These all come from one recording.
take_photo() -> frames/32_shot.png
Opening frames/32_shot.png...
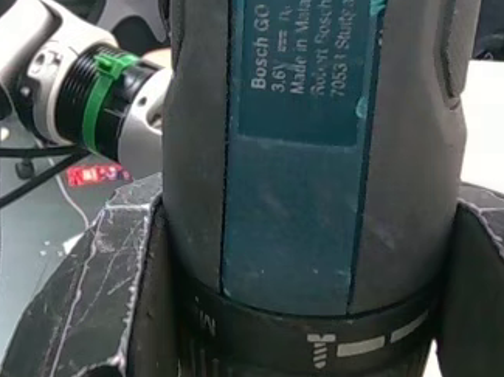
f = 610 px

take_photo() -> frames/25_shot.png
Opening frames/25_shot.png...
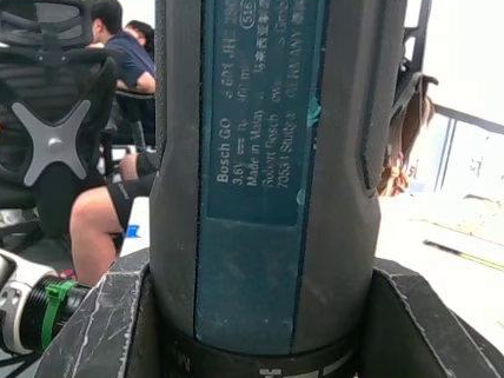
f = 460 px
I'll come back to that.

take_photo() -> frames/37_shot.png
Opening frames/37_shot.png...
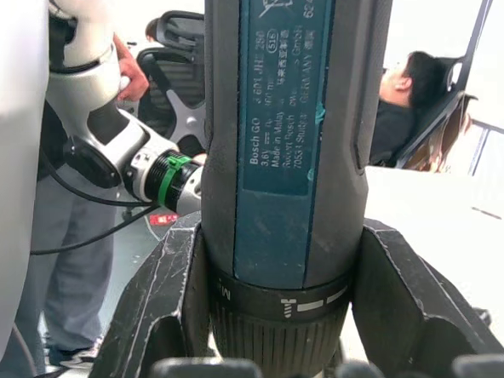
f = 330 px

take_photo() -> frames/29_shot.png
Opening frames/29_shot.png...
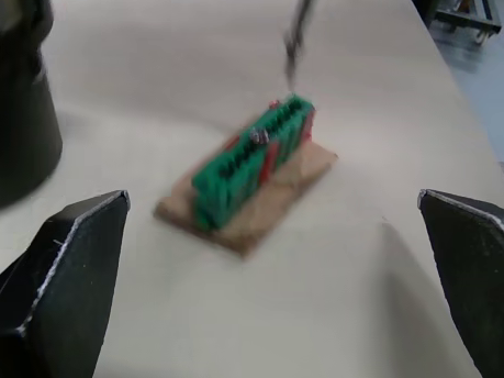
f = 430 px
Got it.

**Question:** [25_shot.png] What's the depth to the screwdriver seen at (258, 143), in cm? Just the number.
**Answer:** 6.4

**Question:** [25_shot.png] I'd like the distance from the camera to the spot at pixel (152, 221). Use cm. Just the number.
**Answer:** 7.4

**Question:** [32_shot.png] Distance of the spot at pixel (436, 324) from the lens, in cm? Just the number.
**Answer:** 8.6

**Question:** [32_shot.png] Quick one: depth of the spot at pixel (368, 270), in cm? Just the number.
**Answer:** 7.1

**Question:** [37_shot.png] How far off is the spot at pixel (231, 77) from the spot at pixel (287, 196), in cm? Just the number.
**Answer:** 2.5

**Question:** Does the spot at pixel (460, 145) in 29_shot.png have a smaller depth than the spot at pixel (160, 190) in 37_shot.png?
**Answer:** yes

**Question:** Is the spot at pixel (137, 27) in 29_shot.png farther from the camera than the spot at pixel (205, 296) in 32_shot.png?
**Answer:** yes

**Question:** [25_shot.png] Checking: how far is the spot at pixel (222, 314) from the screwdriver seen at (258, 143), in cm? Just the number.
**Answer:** 2.7

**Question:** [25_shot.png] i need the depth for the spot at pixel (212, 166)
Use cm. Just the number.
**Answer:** 6.5

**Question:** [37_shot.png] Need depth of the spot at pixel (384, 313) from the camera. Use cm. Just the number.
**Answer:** 6.8

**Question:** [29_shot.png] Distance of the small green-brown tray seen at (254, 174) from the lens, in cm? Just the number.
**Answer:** 10.7

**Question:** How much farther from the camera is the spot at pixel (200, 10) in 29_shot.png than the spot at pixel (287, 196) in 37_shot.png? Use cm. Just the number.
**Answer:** 12.1

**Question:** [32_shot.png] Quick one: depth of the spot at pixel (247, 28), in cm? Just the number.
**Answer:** 6.2

